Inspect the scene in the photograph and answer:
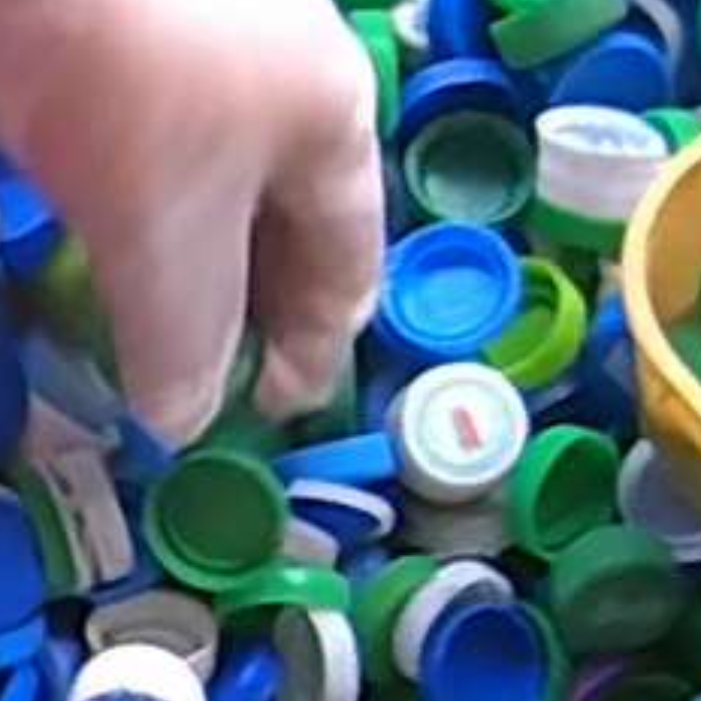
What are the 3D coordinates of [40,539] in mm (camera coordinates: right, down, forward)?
(-70, 42, 413)

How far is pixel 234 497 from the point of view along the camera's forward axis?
411mm

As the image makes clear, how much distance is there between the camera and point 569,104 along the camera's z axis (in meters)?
0.459

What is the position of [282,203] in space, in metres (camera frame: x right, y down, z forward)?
(-0.014, -0.029, 0.379)

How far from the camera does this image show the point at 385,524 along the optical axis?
42.5cm

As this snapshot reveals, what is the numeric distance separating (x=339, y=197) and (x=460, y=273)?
0.077 meters

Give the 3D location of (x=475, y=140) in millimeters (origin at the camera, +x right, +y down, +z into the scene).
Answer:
(31, -52, 472)

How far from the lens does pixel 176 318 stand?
370 millimetres

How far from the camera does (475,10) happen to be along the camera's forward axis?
1.491ft

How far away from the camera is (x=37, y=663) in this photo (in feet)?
1.372

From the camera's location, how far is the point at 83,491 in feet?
1.341

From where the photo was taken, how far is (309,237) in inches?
15.15

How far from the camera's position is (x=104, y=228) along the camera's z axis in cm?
35.5
